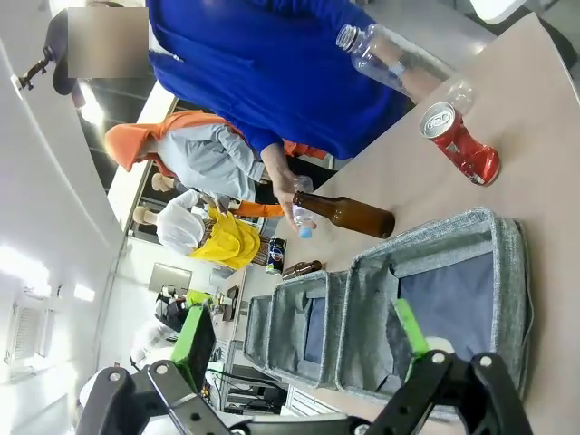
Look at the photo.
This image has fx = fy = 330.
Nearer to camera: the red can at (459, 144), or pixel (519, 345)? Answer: pixel (519, 345)
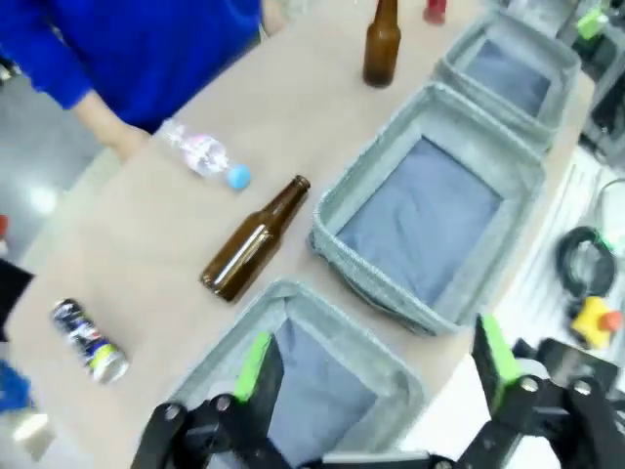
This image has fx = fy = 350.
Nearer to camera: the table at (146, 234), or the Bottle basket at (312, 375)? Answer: Bottle basket
